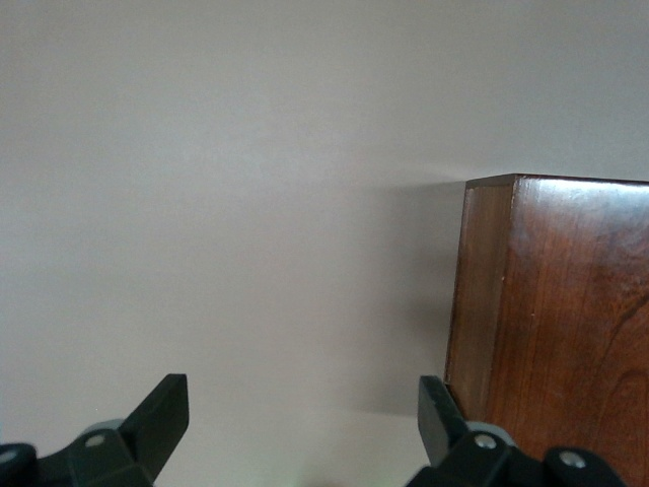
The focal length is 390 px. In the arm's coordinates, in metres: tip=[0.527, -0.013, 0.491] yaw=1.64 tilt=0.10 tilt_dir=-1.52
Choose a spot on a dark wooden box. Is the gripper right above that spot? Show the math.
Dark wooden box: at (549, 359)
Where the gripper would land: (352, 259)
Offset right in the picture ≈ 0.227 m
Offset up in the picture ≈ -0.090 m
Picture right, in the arm's axes = (cos(yaw), sin(yaw)) = (cos(1.64), sin(1.64)) = (-0.069, 0.998)
Picture up, in the arm's axes = (-sin(yaw), cos(yaw)) = (-0.998, -0.069)
Move = offset right × picture right + offset up × picture up = 0.227 × (-0.069, 0.998) + (-0.090) × (-0.998, -0.069) = (0.074, 0.233) m
Target = tip + move = (0.527, -0.013) + (0.074, 0.233) = (0.601, 0.220) m
Length of the move = √(0.074² + 0.233²) = 0.244 m
Lined up (within 0.02 m)? 0.244 ≥ 0.02, so no
